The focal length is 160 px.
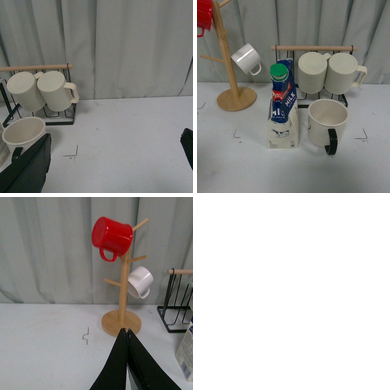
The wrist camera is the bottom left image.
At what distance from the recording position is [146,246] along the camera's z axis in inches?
18.22

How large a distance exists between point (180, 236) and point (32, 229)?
1.422ft

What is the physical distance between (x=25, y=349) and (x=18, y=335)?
69mm

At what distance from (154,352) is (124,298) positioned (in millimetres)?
168

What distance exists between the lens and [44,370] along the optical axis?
38.6 centimetres

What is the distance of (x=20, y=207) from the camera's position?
0.44 metres

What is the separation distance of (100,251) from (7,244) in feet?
0.98

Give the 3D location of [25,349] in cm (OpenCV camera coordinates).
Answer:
(-19.3, 15.3, 44.6)

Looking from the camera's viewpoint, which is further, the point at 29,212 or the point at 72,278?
the point at 72,278

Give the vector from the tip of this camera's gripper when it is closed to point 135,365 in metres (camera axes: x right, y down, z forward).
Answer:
(0.001, 0.010, -0.029)

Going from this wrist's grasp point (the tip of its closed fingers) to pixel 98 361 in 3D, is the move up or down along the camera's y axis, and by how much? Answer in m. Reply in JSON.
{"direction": "down", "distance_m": 0.147}

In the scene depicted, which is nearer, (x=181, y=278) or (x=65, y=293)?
(x=181, y=278)

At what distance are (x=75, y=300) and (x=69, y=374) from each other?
0.943 ft

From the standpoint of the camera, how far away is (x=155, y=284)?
54.4 centimetres

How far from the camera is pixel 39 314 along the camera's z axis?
0.58m

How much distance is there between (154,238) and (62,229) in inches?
10.26

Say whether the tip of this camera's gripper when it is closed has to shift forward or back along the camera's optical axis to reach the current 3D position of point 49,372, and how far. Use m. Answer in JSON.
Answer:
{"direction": "forward", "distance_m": 0.280}

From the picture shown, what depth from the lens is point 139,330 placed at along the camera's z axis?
0.49m

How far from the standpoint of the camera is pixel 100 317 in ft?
1.82

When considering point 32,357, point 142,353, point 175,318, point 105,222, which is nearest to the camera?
point 142,353

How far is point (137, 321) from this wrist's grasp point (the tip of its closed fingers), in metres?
0.43

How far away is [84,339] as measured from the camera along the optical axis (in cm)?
46.9

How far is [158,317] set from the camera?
543 mm

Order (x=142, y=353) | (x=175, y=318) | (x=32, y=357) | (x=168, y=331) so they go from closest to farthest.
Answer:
(x=142, y=353) < (x=32, y=357) < (x=168, y=331) < (x=175, y=318)

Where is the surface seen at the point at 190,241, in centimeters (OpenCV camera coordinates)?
(27.9, -15.5, 45.6)

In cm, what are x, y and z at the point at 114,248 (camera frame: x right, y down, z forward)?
(4.2, -10.2, 36.3)

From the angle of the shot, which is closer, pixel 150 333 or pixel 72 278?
pixel 150 333
